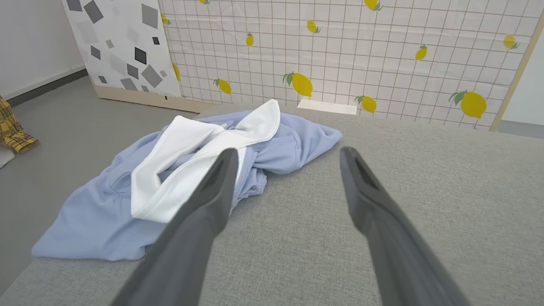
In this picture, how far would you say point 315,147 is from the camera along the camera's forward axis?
0.34 meters

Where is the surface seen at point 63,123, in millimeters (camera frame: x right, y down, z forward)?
(-1003, -142, 1225)

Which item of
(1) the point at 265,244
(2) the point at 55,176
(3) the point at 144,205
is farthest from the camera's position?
(2) the point at 55,176

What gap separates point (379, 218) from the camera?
0.08m

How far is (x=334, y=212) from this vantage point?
276mm

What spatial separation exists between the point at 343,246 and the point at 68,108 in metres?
1.63

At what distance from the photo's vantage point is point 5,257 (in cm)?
68.2

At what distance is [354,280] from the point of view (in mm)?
221

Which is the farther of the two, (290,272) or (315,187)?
(315,187)

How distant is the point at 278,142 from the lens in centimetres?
32.5

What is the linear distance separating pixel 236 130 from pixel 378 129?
9.42 inches

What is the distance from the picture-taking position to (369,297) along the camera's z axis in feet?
0.69

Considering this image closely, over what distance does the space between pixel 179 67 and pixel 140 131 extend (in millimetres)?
327

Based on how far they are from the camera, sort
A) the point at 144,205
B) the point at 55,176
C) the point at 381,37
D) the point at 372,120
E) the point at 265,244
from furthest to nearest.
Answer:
the point at 55,176 → the point at 381,37 → the point at 372,120 → the point at 265,244 → the point at 144,205

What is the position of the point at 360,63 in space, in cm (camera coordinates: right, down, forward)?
(31.1, -31.2, 87.1)

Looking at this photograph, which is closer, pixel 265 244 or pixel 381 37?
pixel 265 244

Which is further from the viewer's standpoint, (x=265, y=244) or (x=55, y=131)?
(x=55, y=131)

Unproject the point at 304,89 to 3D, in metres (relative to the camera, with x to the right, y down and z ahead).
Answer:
(0.127, -0.250, 0.995)

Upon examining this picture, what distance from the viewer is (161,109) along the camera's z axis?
1287 millimetres

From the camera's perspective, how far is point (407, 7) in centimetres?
73.1

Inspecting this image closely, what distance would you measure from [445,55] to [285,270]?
870 mm

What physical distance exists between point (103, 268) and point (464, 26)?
998 millimetres

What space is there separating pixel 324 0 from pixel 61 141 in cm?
120.3
